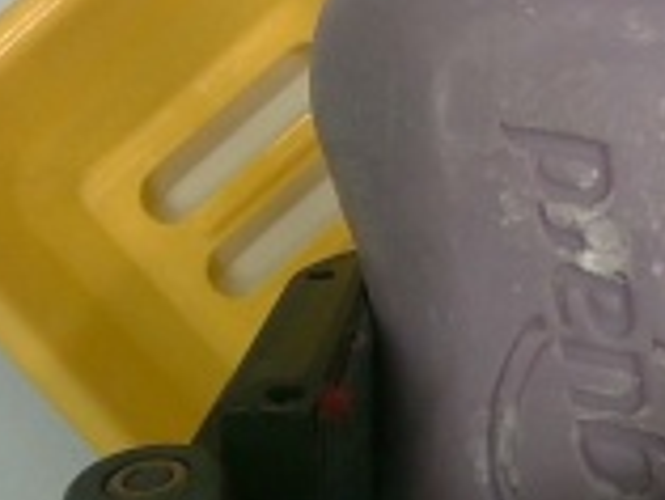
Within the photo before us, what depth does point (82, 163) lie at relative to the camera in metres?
0.17

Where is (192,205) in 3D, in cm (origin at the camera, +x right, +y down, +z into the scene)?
(-2.4, -0.8, 16.9)

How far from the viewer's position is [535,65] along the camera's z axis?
0.08 m

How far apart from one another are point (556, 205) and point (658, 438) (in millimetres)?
22

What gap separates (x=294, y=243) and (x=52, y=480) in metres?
0.07

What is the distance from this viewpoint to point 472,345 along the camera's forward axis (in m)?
0.08

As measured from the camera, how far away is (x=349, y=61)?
0.276 ft

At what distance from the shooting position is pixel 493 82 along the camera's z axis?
78 millimetres

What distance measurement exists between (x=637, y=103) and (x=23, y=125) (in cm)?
11.1

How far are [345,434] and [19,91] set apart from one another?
95mm

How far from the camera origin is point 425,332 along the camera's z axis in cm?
8.2

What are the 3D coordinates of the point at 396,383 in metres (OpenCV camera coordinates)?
(0.006, 0.013, 0.086)

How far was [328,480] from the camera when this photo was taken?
7.5cm

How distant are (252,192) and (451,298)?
9.1cm

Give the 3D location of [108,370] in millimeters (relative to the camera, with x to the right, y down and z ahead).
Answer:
(-35, 19, 153)

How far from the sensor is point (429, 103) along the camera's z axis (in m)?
0.08

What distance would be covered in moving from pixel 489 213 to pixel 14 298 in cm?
9.4

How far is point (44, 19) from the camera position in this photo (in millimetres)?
145
